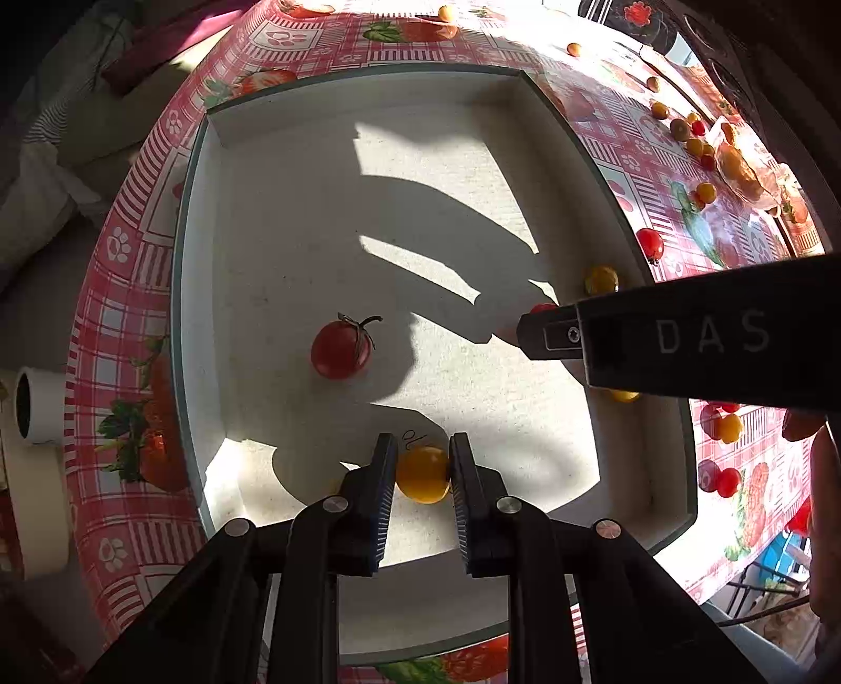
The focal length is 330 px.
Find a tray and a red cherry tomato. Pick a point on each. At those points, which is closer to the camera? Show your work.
Tray: at (436, 200), depth ≈ 15.7 cm
Red cherry tomato: at (342, 345), depth ≈ 11.9 cm
Compare the depths: 11.9 < 15.7
Closer: red cherry tomato
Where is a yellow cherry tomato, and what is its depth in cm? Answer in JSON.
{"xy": [424, 466], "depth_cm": 11.5}
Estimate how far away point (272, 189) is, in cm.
15.1
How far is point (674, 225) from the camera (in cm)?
18.0
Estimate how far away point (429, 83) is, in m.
0.16
